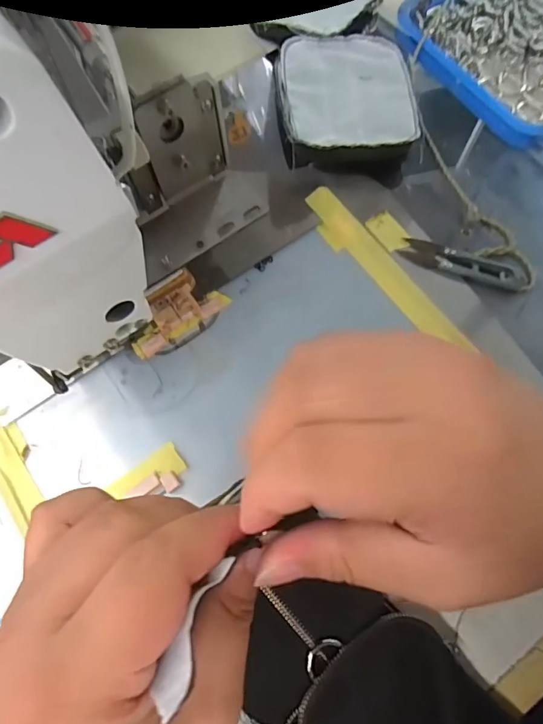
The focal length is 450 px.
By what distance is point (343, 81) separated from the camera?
1.400 ft

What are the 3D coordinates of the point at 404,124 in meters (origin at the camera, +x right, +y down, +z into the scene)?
(0.119, -0.213, 0.407)

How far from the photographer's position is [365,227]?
0.400 metres

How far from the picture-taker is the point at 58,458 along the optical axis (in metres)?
0.341

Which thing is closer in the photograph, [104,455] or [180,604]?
[180,604]

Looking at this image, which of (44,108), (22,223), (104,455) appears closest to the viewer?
(44,108)

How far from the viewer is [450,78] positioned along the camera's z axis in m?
0.450

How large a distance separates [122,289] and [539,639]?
0.356 meters

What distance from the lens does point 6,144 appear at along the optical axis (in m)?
0.144

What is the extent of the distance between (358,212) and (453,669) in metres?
0.350

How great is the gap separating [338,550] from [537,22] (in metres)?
0.597

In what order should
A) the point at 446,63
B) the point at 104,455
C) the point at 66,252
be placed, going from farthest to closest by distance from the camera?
the point at 446,63, the point at 104,455, the point at 66,252

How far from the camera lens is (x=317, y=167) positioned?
423 millimetres

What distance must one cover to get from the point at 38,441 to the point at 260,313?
0.653 ft

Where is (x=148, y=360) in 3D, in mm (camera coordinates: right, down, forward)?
(-98, -1, 364)

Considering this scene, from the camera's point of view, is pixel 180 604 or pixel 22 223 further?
pixel 22 223

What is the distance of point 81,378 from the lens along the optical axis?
0.361 metres

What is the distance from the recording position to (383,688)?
0.272m

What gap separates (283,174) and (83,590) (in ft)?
1.245

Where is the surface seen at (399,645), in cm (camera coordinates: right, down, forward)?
(7.9, 17.5, 28.0)

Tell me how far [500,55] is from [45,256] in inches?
20.75

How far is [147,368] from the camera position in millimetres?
363

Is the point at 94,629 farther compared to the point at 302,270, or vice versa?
the point at 302,270
